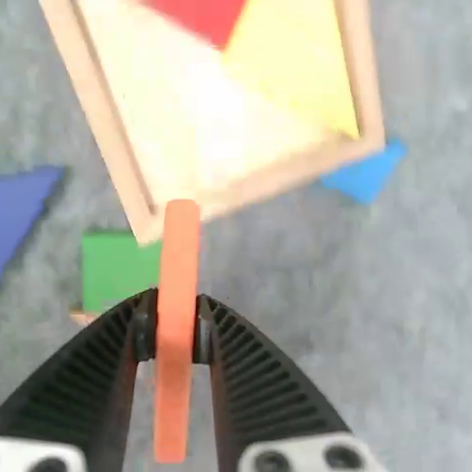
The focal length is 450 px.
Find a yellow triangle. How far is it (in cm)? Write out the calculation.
Location: (284, 51)
Edges: (241, 80), (344, 60)
Size in the image = √((344 - 241)² + (80 - 60)²) = 105 px
True size ≈ 4.6 cm
Distance = focal length · true size / size in the image = 450 · 4.6 / 105 = 19.7 cm
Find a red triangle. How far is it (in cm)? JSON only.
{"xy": [209, 19], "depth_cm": 17.3}
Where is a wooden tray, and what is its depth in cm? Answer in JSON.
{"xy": [152, 172], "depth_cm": 19.5}
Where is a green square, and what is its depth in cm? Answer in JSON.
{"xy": [120, 269], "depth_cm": 20.2}
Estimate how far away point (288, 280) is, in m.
0.236
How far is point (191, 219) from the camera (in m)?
0.115
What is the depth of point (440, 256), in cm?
25.7
